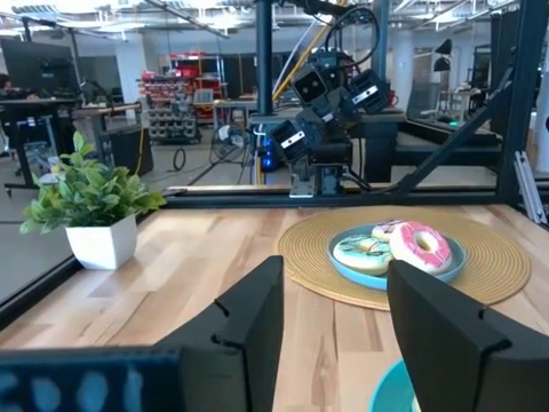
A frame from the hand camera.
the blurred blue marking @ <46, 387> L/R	left
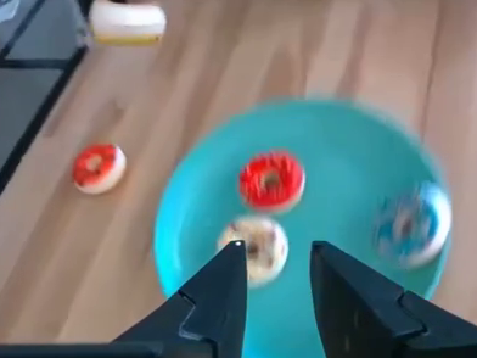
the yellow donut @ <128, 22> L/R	left
